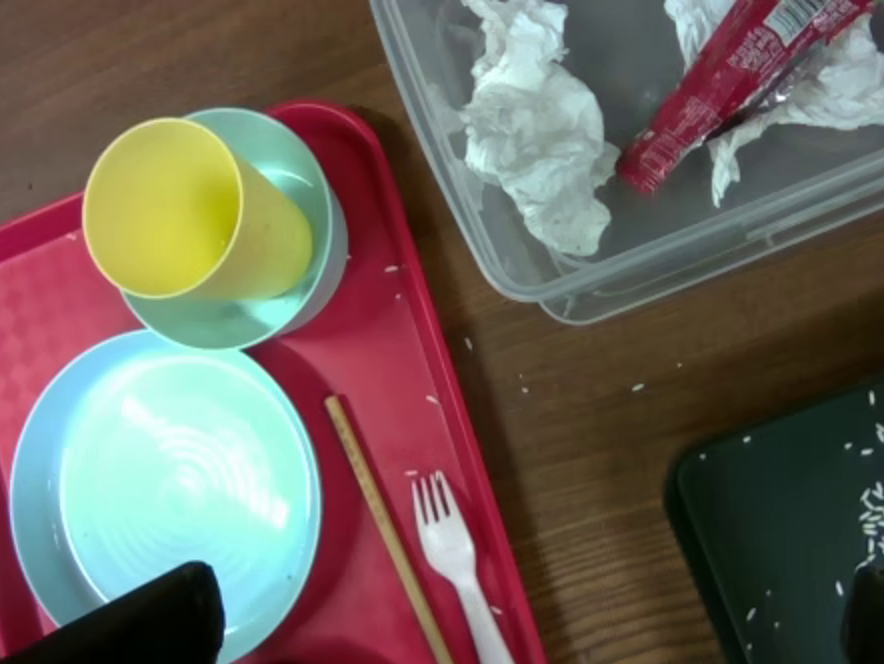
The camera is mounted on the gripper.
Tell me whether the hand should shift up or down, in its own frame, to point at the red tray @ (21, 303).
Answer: Go down.
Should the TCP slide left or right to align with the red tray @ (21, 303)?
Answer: My answer: left.
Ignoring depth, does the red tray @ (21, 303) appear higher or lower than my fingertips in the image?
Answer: The red tray @ (21, 303) is higher in the image.
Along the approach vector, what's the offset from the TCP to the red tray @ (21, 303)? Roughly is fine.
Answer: 28 centimeters in the pointing direction.
